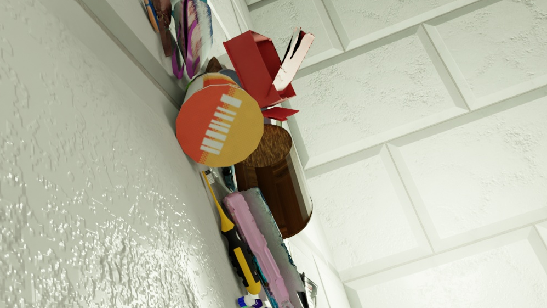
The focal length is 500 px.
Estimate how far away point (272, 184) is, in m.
0.796
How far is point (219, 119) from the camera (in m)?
0.705
